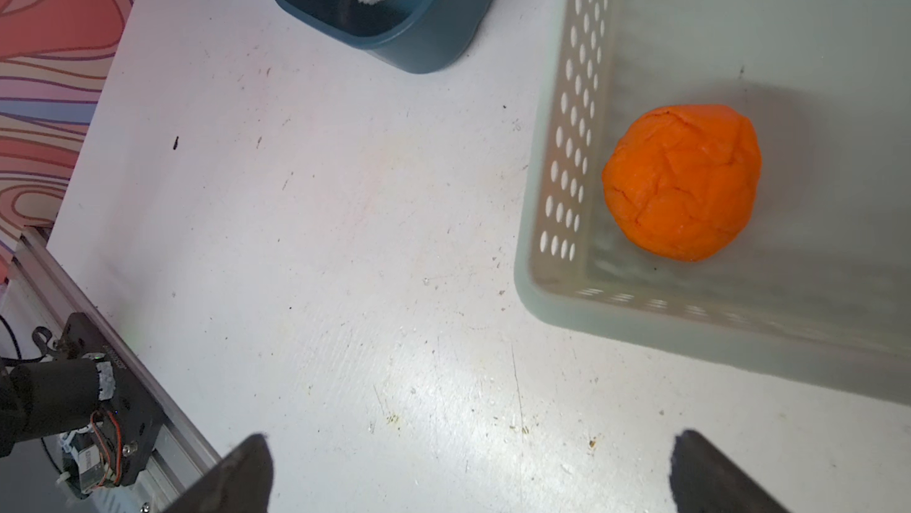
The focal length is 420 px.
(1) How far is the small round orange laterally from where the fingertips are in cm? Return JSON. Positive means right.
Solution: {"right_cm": 8.5}
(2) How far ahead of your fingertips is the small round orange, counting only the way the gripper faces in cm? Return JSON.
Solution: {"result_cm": 10.2}
